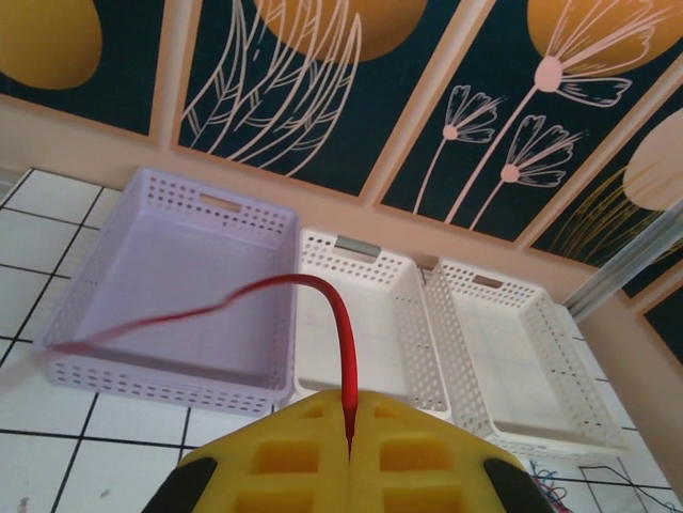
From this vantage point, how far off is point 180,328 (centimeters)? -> 55.4
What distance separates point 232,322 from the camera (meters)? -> 0.592
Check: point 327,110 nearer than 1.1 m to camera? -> yes
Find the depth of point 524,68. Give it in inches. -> 24.1
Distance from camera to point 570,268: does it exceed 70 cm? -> yes
